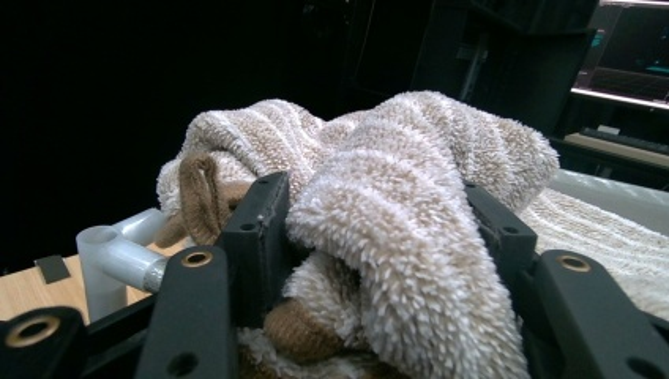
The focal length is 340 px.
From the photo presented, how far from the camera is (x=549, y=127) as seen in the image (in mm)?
1392

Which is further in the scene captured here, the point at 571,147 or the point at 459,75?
the point at 459,75

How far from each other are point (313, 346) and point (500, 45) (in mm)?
2093

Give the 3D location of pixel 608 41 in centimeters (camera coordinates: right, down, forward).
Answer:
(101.1, -54.7, 124.8)

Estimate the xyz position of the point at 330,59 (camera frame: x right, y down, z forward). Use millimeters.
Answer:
(-11, -565, 1470)

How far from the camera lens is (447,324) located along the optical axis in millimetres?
62

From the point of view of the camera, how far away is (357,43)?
1.451 metres

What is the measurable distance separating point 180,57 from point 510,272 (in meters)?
1.229

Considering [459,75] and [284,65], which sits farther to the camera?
[459,75]

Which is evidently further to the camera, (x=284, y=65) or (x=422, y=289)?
(x=284, y=65)

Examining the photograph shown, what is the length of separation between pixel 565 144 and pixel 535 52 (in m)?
0.706

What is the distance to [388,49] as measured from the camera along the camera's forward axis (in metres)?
1.429

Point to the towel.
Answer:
[411, 158]

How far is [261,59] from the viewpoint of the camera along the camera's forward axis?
1329 millimetres

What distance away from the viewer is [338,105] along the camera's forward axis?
5.024 feet

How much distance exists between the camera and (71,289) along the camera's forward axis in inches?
13.25

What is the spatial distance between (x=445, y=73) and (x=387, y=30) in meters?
0.316

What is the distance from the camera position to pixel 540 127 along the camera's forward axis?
1.444 meters
